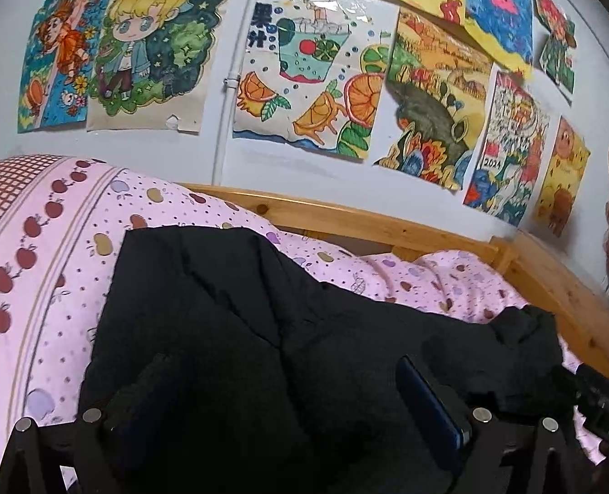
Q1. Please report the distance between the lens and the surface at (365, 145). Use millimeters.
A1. It's 519 millimeters away.

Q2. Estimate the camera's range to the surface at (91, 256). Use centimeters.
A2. Close to 16.3 centimeters.

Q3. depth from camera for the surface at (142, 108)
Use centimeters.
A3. I'd say 41.1 centimeters.

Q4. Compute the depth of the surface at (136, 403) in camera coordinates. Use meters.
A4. Maybe 0.067 meters.

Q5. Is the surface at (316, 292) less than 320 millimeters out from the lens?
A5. Yes

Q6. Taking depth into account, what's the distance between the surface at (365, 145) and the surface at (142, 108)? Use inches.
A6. About 17.1 inches apart.

